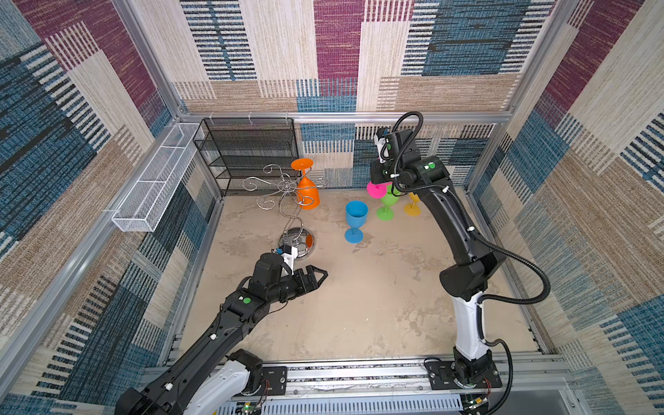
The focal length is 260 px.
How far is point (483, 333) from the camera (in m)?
0.622
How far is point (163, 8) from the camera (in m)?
0.719
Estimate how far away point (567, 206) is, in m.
0.756
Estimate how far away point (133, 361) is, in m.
0.726
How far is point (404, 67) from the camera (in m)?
0.861
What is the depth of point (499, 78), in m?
0.901
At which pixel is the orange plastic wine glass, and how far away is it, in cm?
(308, 195), 93.6 cm
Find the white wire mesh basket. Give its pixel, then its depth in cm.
(144, 207), 71.8 cm
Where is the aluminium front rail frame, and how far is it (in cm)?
(392, 388), 73.7 cm
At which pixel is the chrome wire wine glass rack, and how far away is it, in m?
(288, 188), 0.797 m
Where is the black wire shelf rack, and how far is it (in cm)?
(243, 156), 112.2 cm
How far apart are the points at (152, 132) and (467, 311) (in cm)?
102.8
